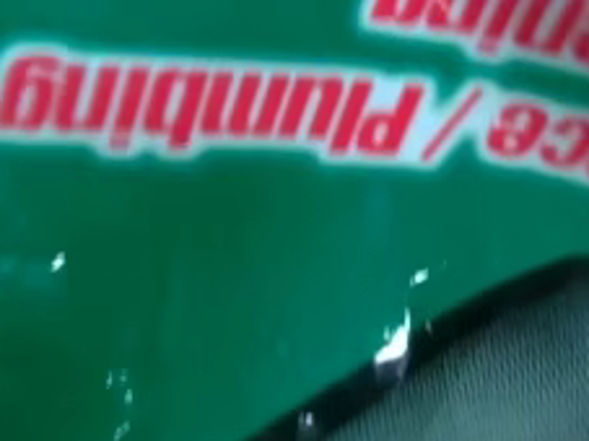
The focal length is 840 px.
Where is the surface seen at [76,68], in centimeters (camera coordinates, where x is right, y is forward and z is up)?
(-1.9, 7.8, 1.3)

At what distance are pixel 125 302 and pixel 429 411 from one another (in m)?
0.031

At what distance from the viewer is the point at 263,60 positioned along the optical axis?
0.252ft

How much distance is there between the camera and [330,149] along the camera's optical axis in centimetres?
7.8

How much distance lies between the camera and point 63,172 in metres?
0.081

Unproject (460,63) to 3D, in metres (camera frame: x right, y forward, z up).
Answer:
(0.015, 0.075, 0.014)

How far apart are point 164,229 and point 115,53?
1.6cm

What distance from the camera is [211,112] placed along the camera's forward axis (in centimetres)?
7.8

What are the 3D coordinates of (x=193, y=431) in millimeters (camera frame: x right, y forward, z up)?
(-10, 84, -21)

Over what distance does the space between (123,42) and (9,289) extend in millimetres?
26

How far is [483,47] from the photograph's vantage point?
7.5 centimetres

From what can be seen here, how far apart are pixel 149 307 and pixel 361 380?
2.2 cm

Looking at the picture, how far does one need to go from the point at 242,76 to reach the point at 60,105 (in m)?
0.017

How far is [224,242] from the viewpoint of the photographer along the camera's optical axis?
8.1 cm

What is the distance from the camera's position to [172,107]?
0.078m

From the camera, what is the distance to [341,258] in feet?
0.263

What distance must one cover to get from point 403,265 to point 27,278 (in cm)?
3.6

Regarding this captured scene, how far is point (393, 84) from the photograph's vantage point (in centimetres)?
7.6
